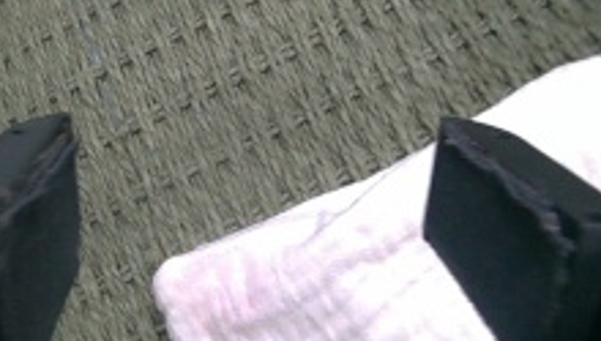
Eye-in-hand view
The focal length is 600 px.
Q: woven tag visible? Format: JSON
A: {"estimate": false}
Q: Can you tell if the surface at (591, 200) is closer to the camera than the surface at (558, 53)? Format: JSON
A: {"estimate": true}
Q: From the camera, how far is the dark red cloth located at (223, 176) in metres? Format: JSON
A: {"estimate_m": null}
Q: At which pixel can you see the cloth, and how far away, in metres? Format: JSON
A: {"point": [402, 323], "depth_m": 0.161}
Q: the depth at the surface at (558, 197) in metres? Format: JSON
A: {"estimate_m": 0.077}
